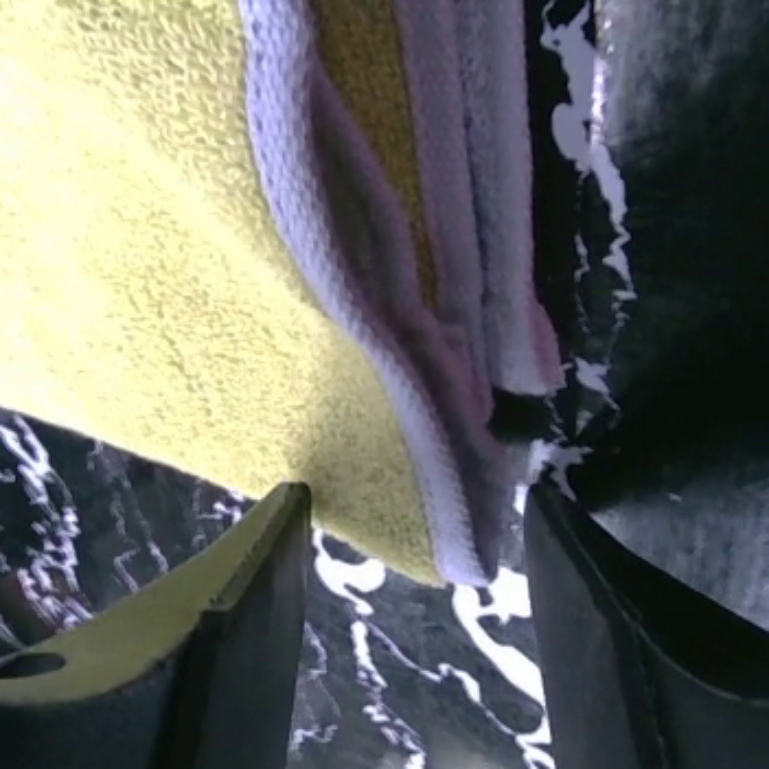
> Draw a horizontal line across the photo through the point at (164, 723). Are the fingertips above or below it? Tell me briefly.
The fingertips appear above the point at (164, 723) in the photo.
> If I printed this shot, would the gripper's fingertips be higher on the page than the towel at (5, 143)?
No.
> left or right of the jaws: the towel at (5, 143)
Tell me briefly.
In this image, the towel at (5, 143) sits on the gripper's left.
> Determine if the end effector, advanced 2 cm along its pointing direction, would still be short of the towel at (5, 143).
yes
